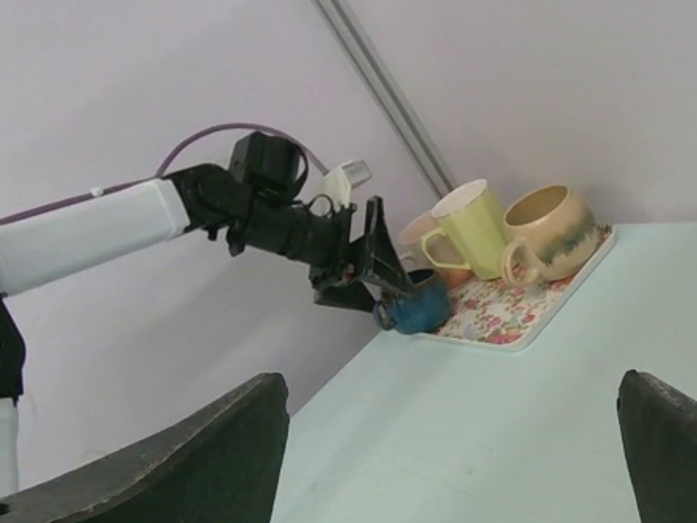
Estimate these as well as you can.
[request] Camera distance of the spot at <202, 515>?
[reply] Maybe 10.2 cm.
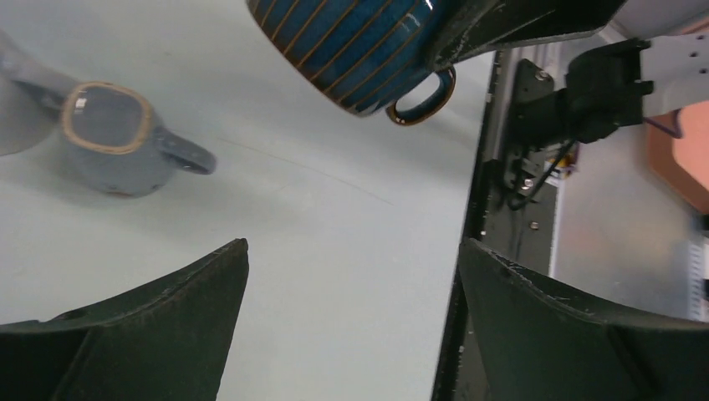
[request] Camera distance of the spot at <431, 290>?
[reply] Maybe 39.1 cm.
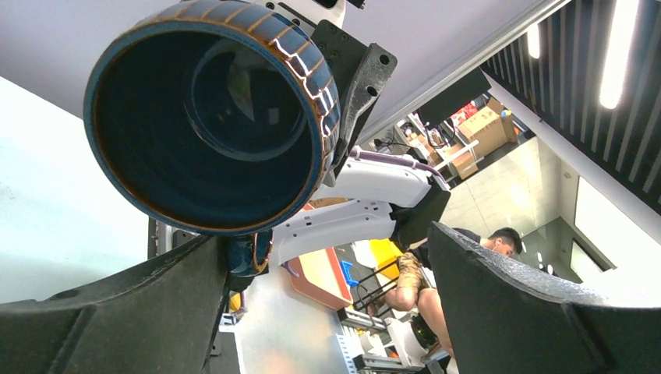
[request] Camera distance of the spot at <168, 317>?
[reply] Maybe 9.1 cm.
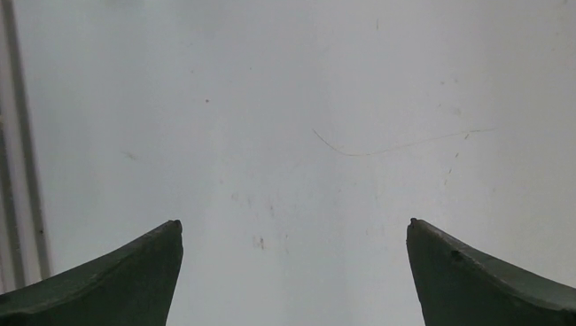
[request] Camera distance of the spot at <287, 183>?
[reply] Maybe 32.7 cm.
